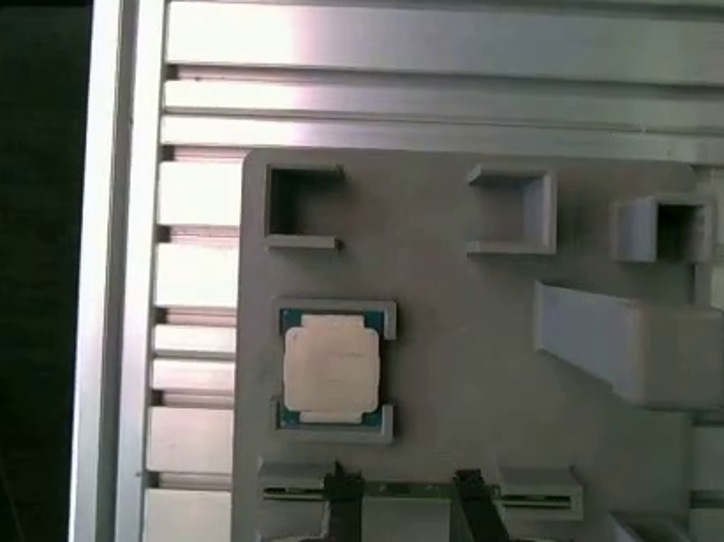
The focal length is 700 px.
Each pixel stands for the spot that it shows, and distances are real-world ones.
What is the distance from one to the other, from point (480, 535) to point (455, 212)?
224mm

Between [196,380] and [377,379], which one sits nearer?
[377,379]

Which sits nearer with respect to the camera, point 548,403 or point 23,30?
point 548,403

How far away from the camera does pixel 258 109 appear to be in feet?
1.12

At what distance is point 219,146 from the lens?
0.34 meters

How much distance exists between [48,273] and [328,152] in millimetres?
995

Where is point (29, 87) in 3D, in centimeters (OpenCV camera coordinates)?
(-57.3, -31.7, 118.3)

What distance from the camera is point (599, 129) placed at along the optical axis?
339 millimetres

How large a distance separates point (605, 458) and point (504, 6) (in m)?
0.23

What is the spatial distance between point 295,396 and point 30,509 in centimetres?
107.7

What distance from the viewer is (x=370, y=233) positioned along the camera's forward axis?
334 mm

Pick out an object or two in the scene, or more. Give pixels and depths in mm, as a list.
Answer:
- thin green memory stick (529,498): 318 mm

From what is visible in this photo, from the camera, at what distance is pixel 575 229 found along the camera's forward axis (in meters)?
0.33

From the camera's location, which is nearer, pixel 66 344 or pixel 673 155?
pixel 673 155

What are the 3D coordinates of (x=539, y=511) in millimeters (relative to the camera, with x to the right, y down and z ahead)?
(80, 107, 318)

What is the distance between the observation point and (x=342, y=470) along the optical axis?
33.5 centimetres

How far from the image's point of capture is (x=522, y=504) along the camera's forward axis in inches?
12.53

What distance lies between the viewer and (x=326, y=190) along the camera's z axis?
13.14 inches
